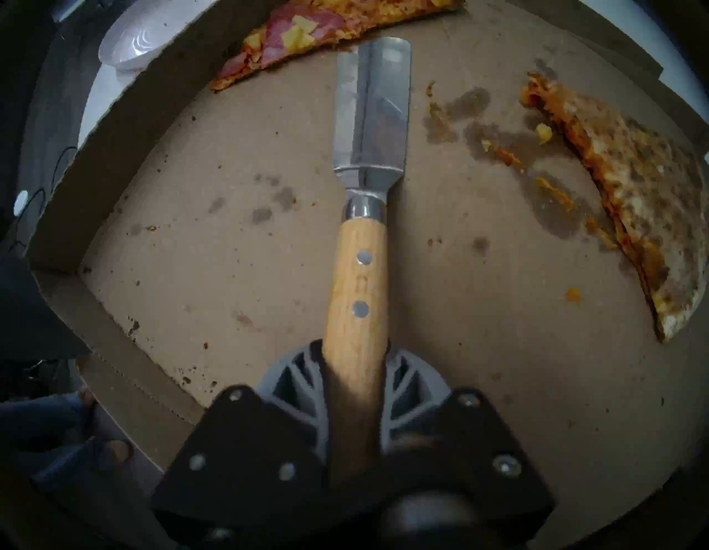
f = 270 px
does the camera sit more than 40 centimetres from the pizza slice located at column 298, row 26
no
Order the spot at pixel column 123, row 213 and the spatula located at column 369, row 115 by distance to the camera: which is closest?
spatula located at column 369, row 115
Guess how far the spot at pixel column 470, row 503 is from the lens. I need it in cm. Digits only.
4.2
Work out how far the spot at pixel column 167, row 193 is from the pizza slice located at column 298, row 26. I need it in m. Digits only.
0.165
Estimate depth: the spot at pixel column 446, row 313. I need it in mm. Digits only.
144
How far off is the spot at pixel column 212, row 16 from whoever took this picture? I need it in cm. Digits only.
15.7
